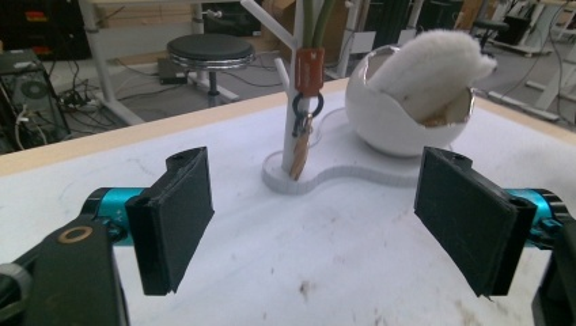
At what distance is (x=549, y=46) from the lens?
3.389 m

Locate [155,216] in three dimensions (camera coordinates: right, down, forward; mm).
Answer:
(-31, 13, 69)

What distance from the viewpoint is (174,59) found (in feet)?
3.363

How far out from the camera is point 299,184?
0.288m

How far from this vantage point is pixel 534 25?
131.92 inches

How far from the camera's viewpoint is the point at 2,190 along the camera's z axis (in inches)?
10.17

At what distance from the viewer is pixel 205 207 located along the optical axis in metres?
0.099

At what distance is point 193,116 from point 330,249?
264 mm

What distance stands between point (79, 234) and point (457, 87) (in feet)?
1.149

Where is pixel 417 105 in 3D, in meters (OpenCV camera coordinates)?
(0.139, -0.062, 0.316)

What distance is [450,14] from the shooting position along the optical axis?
3.192m

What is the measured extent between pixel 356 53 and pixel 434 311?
7.599ft

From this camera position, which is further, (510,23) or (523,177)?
(510,23)

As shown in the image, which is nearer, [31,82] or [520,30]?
[31,82]

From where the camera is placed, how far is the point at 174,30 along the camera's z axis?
68.40 inches

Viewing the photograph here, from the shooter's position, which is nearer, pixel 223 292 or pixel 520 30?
pixel 223 292

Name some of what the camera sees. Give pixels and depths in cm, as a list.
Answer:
- white egg-shaped bowl (382, 121): 29.8 cm
- thin branched post (292, 102): 25.6 cm

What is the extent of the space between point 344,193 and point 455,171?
0.215 metres
